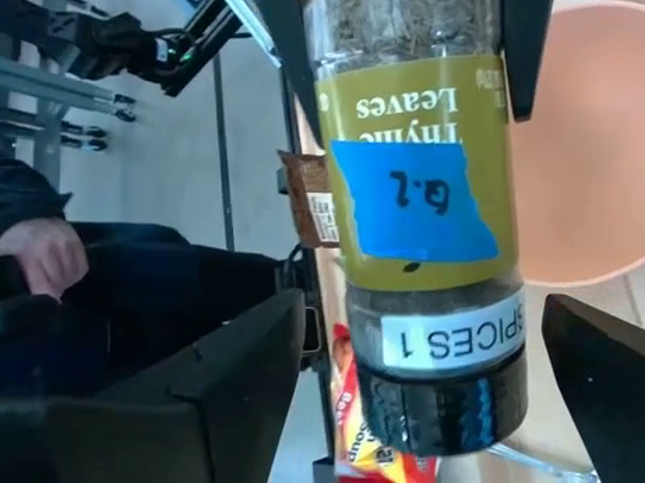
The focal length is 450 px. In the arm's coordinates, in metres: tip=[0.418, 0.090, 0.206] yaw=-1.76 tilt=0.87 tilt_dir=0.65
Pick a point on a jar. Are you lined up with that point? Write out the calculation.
Jar: at (418, 190)
Going straight down, the gripper lands at: (427, 310)
Offset right in the picture ~ 0.013 m
Offset up in the picture ~ 0.023 m
Picture right, in the arm's axes = (cos(yaw), sin(yaw)) = (cos(-1.76), sin(-1.76)) = (-0.188, -0.982)
Picture up, in the arm's axes = (-sin(yaw), cos(yaw)) = (0.982, -0.188)
Move = offset right * picture right + offset up * picture up = 0.013 * (-0.188, -0.982) + 0.023 * (0.982, -0.188) = (0.020, -0.017) m
Goal = tip + move = (0.418, 0.090) + (0.020, -0.017) = (0.438, 0.073) m
Length of the move = sqrt(0.020**2 + (-0.017)**2) = 0.026 m
Lined up (within 0.02 m)? 0.026 >= 0.02, so no
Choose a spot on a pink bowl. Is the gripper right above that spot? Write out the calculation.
Pink bowl: at (637, 147)
Going straight down, the gripper lands at: (427, 310)
Offset right in the picture ~ 0.009 m
Offset up in the picture ~ 0.096 m
Picture right, in the arm's axes = (cos(yaw), sin(yaw)) = (cos(-1.76), sin(-1.76)) = (-0.188, -0.982)
Picture up, in the arm's axes = (-sin(yaw), cos(yaw)) = (0.982, -0.188)
Move = offset right * picture right + offset up * picture up = 0.009 * (-0.188, -0.982) + 0.096 * (0.982, -0.188) = (0.093, -0.027) m
Goal = tip + move = (0.418, 0.090) + (0.093, -0.027) = (0.511, 0.063) m
Length of the move = sqrt(0.093**2 + (-0.027)**2) = 0.097 m
Lined up (within 0.02 m)? 0.097 >= 0.02, so no
